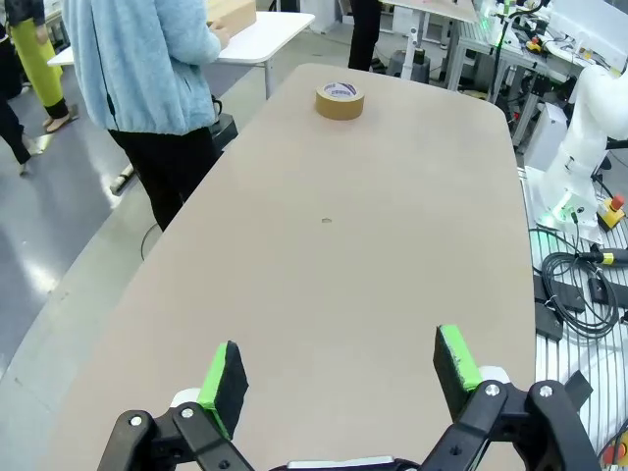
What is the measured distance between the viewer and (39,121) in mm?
2419

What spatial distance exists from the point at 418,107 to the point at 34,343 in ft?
5.90

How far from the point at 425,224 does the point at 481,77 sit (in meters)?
2.39

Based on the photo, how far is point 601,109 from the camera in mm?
540

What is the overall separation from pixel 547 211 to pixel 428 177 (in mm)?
421

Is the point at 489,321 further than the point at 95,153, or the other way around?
the point at 95,153

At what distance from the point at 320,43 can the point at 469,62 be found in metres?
1.56

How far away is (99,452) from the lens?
32.4cm

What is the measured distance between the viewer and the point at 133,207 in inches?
69.87

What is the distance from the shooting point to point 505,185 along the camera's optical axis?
640mm

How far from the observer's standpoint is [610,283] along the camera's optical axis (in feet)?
2.10

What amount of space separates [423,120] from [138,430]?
2.711 ft

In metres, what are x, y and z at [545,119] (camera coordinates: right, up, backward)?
(1.424, 0.733, -1.750)

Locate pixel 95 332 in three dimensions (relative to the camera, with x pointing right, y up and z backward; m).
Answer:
(-0.937, -0.403, -1.311)

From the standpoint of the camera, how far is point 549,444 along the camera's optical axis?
6.6cm

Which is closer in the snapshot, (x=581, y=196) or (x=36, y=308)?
(x=581, y=196)

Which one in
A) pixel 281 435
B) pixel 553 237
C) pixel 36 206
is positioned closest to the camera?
pixel 281 435

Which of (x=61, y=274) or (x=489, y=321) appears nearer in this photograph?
(x=489, y=321)

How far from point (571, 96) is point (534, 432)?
8.417ft

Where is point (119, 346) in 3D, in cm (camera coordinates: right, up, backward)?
(-26.0, -14.5, -41.7)

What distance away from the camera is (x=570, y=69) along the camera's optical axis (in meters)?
1.66

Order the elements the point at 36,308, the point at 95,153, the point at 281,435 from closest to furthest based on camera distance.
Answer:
1. the point at 281,435
2. the point at 36,308
3. the point at 95,153

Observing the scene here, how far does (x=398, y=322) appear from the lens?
45.6 centimetres
